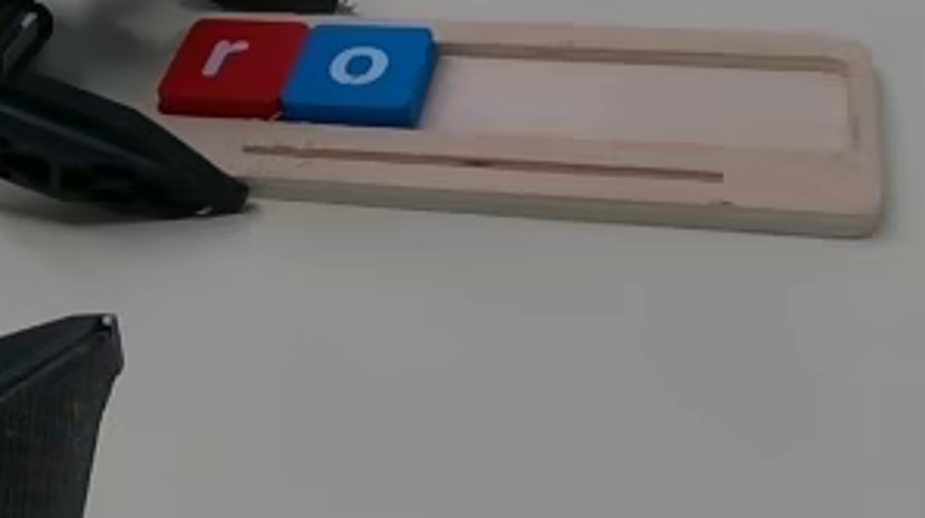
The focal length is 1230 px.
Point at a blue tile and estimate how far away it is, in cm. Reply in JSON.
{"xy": [358, 69], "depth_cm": 28.2}
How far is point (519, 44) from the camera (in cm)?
28.8
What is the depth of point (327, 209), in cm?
26.2
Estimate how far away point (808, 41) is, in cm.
27.8
